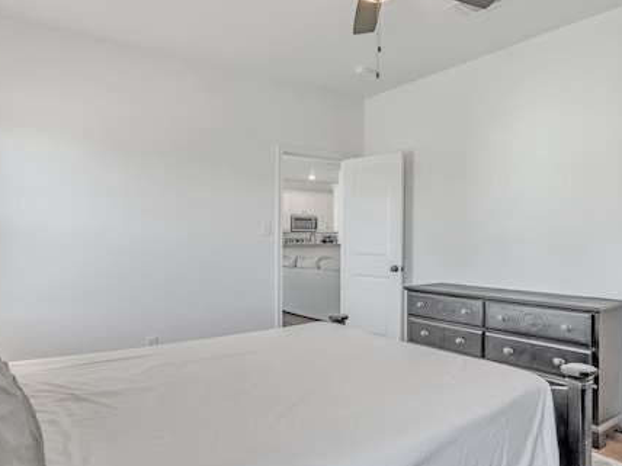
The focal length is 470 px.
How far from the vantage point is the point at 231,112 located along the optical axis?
414 centimetres

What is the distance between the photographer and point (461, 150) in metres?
3.91

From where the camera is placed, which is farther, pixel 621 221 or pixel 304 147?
pixel 304 147

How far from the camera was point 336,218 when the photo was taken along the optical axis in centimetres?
1094

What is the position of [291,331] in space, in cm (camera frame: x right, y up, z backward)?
(-10, -53, -257)

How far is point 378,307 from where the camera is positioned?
14.5ft

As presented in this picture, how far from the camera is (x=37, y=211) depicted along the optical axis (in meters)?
3.36

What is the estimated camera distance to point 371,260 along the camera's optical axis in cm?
453

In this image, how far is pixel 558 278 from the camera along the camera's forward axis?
3186 millimetres

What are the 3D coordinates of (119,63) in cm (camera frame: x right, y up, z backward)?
(-143, 128, -365)

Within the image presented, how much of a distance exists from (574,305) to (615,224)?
667 mm

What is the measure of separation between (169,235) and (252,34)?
1.66 m

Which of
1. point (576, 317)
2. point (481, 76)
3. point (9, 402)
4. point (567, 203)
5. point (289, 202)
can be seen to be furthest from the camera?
point (289, 202)

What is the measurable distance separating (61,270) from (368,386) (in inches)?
104

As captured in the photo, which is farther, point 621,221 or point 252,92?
point 252,92

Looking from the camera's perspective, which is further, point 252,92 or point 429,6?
point 252,92

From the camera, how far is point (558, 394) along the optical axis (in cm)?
172

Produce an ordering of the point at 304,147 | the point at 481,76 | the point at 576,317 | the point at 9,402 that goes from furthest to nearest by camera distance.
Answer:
the point at 304,147 → the point at 481,76 → the point at 576,317 → the point at 9,402

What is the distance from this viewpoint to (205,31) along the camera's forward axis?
11.1 ft

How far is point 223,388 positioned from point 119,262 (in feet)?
7.41

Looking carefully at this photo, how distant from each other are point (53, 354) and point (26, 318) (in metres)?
0.30

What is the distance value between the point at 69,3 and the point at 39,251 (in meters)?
1.63

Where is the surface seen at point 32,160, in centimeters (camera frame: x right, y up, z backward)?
(-187, 50, -335)
